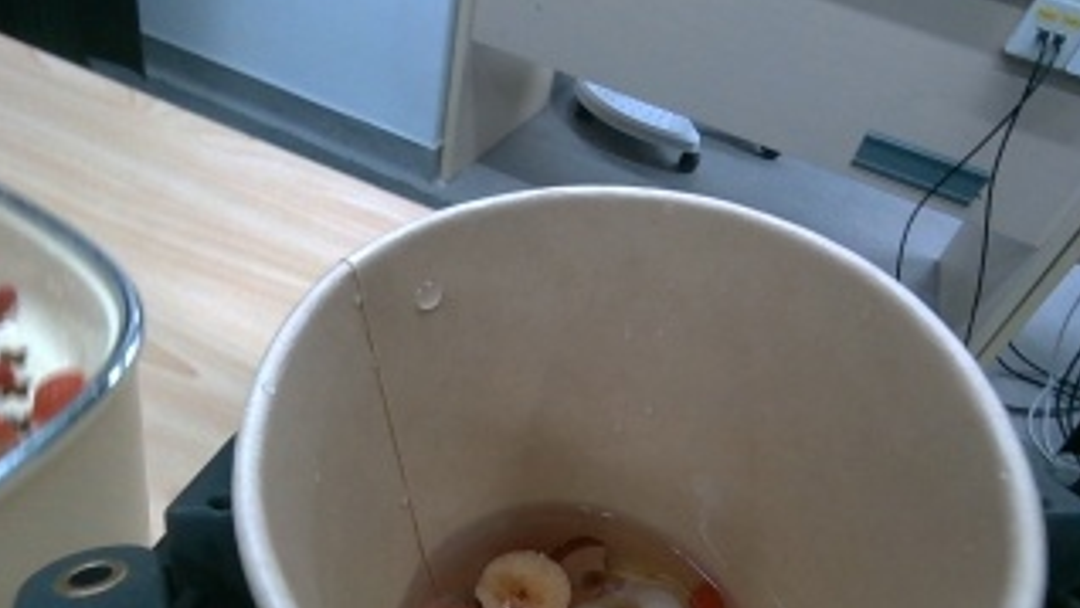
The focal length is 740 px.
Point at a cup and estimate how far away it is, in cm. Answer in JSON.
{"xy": [643, 477], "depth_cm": 13.0}
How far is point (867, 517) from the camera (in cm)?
8.8
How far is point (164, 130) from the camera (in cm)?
46.1
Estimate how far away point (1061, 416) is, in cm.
146.2
